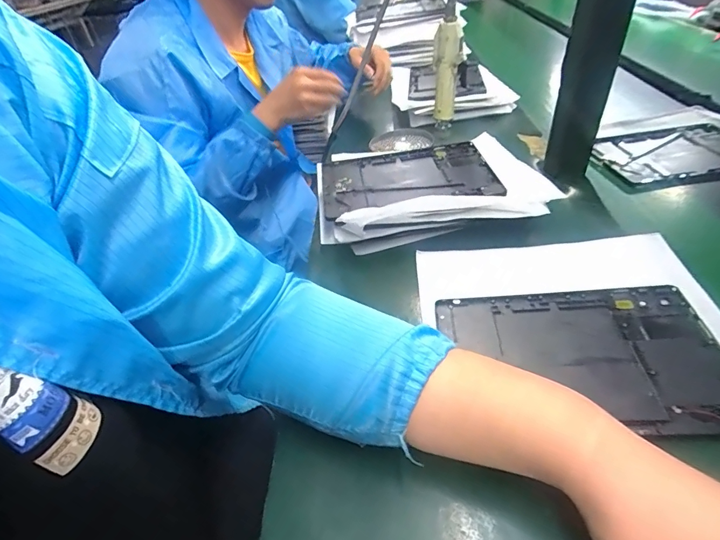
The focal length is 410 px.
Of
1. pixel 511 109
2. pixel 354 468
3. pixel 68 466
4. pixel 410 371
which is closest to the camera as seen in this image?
pixel 68 466

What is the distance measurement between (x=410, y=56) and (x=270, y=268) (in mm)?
861

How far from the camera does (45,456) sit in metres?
0.219

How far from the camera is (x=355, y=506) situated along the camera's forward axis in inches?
11.97

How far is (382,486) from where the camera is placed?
310 millimetres

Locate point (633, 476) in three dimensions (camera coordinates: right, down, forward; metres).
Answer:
(0.152, 0.115, 0.229)

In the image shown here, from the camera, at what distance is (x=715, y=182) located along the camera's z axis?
0.601m

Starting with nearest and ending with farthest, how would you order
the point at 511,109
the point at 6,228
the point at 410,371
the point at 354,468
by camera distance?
the point at 6,228 < the point at 410,371 < the point at 354,468 < the point at 511,109

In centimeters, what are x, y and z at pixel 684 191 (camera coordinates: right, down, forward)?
(46.6, -11.3, 59.2)

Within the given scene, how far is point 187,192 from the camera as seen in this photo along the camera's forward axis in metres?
0.307

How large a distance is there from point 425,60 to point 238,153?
1.768 ft

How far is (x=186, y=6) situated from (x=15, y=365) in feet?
2.163

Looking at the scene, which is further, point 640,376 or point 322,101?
point 322,101

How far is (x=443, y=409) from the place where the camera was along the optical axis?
0.283 metres

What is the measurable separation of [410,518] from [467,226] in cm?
33.1

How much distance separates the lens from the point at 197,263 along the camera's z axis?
11.51 inches

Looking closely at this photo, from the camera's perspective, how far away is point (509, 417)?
26.5cm

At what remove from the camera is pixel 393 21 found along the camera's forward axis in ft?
3.686

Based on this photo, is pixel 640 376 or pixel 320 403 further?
pixel 640 376

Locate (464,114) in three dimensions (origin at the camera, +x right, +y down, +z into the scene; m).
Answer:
(0.211, -0.313, 0.829)

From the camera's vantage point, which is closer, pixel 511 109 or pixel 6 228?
pixel 6 228

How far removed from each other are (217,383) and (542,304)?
1.053 feet

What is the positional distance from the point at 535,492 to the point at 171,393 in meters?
0.267
